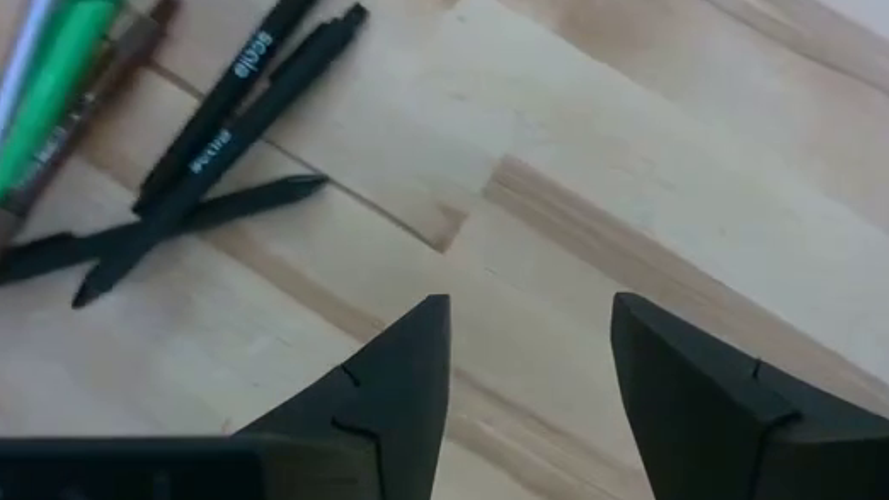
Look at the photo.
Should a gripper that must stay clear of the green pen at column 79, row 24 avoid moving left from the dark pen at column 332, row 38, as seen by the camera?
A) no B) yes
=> B
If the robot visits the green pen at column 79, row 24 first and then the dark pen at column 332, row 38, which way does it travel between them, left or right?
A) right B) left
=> A
